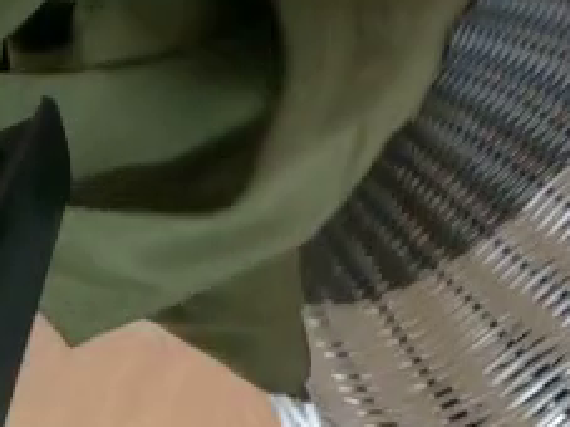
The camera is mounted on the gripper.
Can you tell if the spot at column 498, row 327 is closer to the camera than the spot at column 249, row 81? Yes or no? no
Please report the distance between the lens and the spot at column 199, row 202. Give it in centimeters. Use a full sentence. From where the picture was taken, the spot at column 199, row 202 is about 19.0 centimetres away.
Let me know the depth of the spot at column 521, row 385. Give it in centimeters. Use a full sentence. The spot at column 521, row 385 is at a depth of 38.4 centimetres.
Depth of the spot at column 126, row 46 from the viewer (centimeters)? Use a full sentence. The z-distance from the camera to the spot at column 126, row 46 is 18.1 centimetres.
